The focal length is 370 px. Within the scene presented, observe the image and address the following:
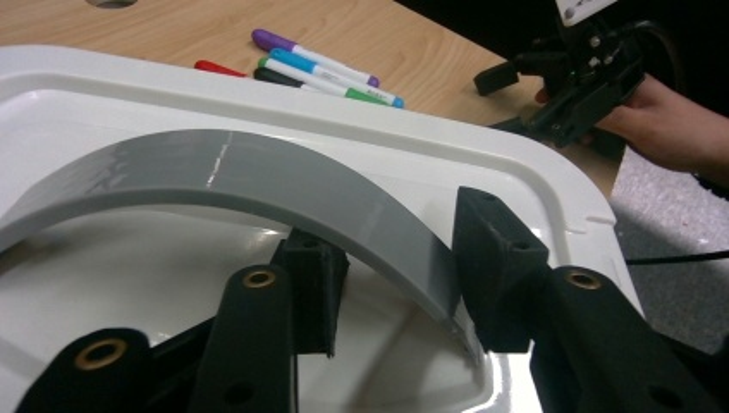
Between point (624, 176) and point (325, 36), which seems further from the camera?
point (624, 176)

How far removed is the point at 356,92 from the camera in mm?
339

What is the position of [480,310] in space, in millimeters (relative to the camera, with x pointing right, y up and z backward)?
(26, -23, -84)

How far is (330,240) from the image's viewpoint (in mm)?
79

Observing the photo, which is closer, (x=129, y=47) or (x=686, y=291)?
(x=129, y=47)

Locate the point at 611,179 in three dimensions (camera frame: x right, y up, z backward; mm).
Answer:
(237, 26, -356)

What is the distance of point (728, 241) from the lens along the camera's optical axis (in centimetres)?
122.4

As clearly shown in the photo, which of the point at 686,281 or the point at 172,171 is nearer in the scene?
the point at 172,171

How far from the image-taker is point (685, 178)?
1.365 metres

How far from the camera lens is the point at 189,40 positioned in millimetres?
364

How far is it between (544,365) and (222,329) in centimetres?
5.8

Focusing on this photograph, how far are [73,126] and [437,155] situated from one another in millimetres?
144

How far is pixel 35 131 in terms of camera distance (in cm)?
13.9

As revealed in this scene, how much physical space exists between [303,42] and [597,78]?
0.912ft

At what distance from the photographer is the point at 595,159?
0.368 metres

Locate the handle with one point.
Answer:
(260,178)

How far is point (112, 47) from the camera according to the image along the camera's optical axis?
34.0cm

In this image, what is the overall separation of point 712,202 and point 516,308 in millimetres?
1730
